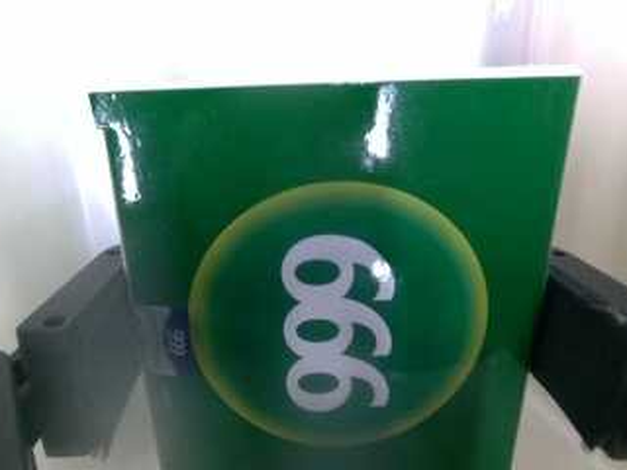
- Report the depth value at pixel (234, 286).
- 2.8 inches
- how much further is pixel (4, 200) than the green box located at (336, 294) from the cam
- 3.2 inches
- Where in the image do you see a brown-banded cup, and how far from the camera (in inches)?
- no brown-banded cup in view
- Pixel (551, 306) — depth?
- 3.1 inches
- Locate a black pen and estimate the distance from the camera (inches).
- black pen not found
